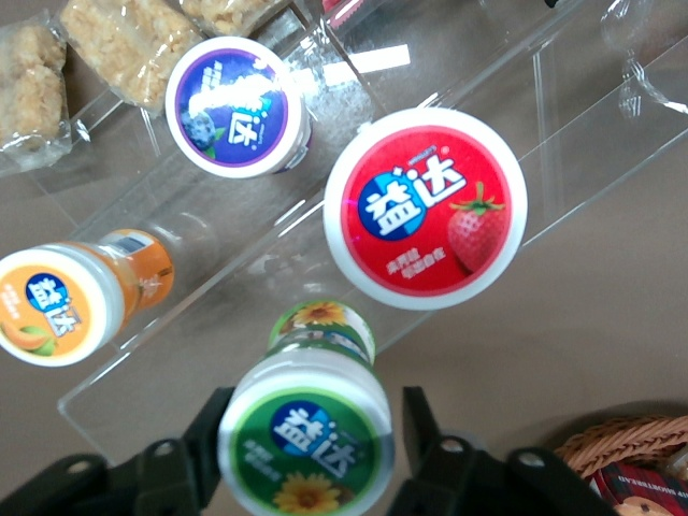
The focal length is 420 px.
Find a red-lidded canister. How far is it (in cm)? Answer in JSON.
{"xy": [427, 210], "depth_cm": 10.9}
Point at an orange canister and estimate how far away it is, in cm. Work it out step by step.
Pixel: (75, 302)
Edges: (74, 242), (96, 349)
Span in the image = √((96 − 74)² + (349 − 242)²) = 109 px
True span ≈ 5.0 cm
Distance from the camera = focal length × true span / span in the image = 420 × 5.0 / 109 = 19.3 cm
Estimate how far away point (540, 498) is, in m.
0.09
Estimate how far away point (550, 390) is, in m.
0.37
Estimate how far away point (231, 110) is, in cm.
16.4
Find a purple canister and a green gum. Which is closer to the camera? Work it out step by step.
Purple canister: pixel (233, 105), depth ≈ 16.3 cm
Green gum: pixel (309, 435), depth ≈ 12.1 cm
Compare the depths: 12.1 < 16.3
Answer: green gum
